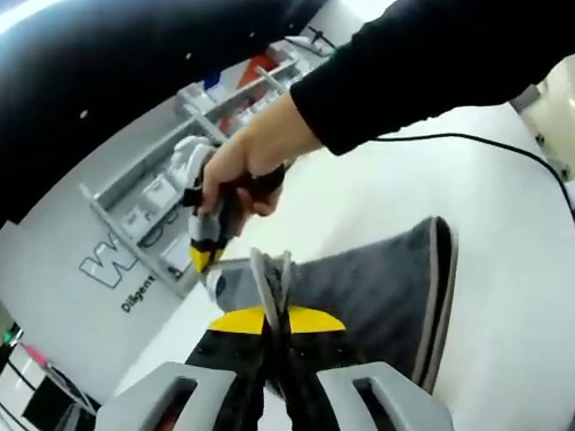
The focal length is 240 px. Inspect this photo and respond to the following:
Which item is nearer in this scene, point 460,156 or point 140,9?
point 460,156

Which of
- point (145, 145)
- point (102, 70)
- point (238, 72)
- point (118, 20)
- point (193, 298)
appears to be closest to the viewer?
point (193, 298)

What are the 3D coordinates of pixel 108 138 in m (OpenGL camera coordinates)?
(-2.304, 0.958, -2.380)

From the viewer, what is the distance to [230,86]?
3.719 m

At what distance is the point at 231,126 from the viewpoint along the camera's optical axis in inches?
118.63

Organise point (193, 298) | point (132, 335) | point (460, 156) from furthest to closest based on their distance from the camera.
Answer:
point (132, 335)
point (193, 298)
point (460, 156)

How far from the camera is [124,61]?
1720mm

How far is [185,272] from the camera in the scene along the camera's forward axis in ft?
6.956

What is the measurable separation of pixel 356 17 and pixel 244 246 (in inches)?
224.00

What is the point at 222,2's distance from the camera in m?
2.153

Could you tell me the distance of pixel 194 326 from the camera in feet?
1.948

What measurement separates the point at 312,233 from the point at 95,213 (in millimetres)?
2726

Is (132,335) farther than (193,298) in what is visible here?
Yes

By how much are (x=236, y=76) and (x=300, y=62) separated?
4.645 feet

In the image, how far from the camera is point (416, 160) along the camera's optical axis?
35.9cm

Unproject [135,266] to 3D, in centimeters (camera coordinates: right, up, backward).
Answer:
(-164.0, -59.1, -223.0)

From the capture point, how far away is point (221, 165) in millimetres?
283

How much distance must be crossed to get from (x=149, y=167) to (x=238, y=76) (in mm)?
2638

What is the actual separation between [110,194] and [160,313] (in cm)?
136.2

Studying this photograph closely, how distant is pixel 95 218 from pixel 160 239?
2.724ft

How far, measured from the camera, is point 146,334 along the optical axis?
205.1 centimetres

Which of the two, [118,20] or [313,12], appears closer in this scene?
[118,20]

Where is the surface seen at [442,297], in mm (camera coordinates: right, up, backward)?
(132, -71, -166)
